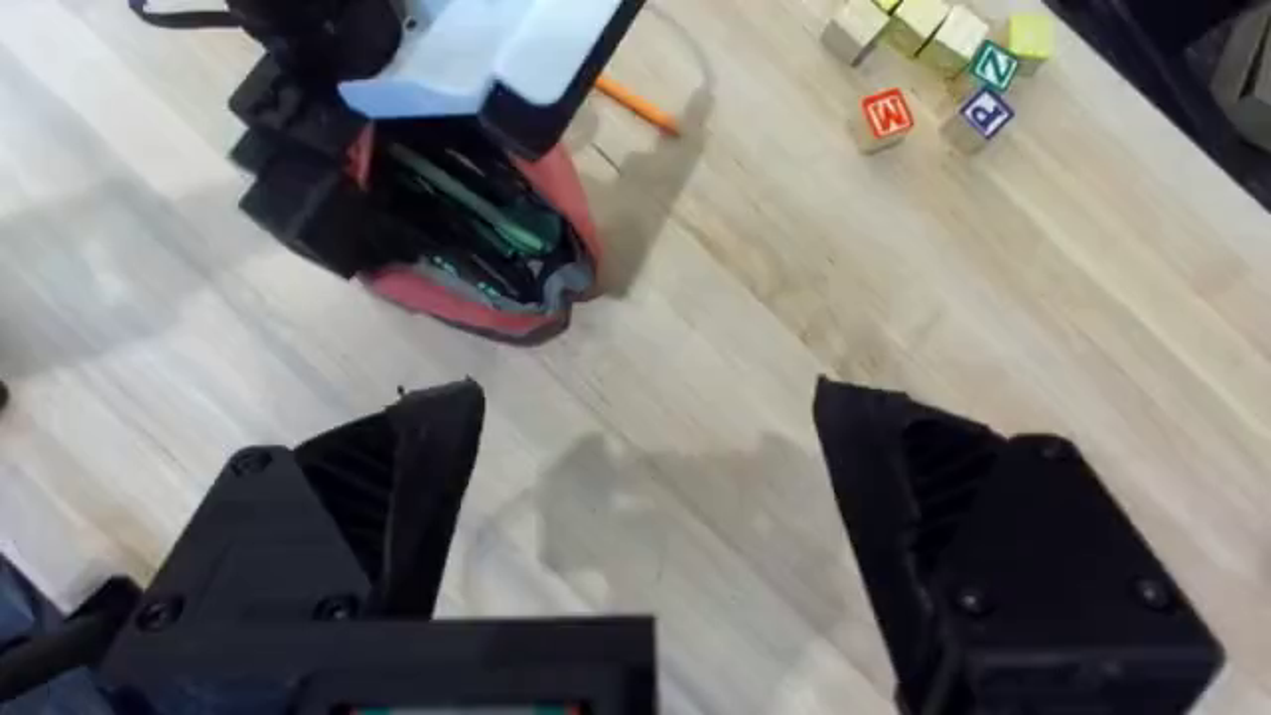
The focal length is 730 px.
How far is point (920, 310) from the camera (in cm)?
51.0
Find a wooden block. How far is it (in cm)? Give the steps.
Location: (880, 126)
Opposite edges: (852, 132), (908, 108)
Apparent size = √((908 − 852)² + (132 − 108)²) = 61 px
True size ≈ 4.0 cm
Distance = focal length × true size / apparent size = 730 × 4.0 / 61 = 47.9 cm
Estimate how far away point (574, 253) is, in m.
0.452
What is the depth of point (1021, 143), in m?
0.528
